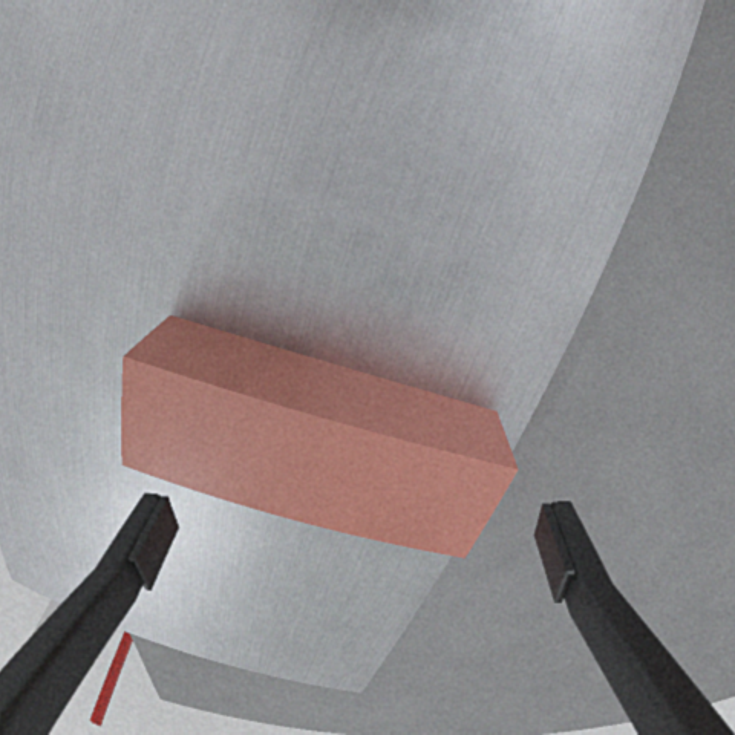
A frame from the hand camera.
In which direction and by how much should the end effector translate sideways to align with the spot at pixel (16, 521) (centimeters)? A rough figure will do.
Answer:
30 centimeters to the left
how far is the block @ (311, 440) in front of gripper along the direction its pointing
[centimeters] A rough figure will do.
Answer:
7 centimeters
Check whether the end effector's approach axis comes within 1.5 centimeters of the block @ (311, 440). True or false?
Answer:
False
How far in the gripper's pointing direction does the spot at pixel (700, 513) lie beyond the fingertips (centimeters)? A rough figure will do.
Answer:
12 centimeters
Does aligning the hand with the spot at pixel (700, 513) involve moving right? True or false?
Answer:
True
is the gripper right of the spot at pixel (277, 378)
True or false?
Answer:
True
